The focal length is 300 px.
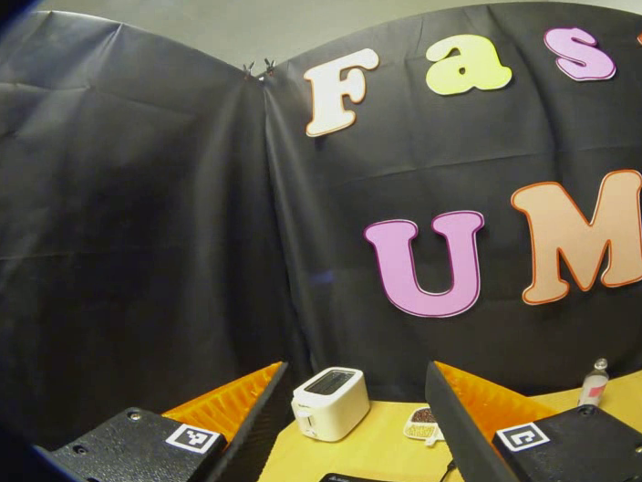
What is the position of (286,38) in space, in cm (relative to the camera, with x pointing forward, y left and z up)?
(103.3, 19.7, 104.4)

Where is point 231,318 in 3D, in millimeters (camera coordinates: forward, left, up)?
(674, 225, -214)

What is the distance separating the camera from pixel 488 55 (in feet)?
1.796

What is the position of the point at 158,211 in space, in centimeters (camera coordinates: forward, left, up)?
(58.0, 36.8, 7.2)

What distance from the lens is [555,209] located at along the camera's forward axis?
47.9 centimetres

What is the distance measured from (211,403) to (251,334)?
659 mm

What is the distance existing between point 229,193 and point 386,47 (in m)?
0.704

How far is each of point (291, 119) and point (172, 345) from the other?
83.6 cm

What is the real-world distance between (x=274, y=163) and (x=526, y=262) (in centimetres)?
80.2

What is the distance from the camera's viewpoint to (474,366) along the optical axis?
0.593m

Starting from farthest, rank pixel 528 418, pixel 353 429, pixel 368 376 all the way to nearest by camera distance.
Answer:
1. pixel 368 376
2. pixel 353 429
3. pixel 528 418

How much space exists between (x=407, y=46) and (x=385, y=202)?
57.5cm

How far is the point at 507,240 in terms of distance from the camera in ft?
1.825

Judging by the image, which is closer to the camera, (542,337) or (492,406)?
(492,406)

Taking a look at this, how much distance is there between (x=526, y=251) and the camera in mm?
530

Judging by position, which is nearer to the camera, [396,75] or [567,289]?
[567,289]

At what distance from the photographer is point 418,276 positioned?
0.683 meters

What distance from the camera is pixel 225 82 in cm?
83.3

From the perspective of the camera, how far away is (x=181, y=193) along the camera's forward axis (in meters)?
0.641

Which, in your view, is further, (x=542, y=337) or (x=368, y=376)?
(x=368, y=376)

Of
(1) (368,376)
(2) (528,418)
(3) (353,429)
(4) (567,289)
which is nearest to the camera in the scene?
(2) (528,418)

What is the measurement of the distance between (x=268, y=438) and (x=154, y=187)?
0.644 m

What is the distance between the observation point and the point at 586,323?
16.94 inches
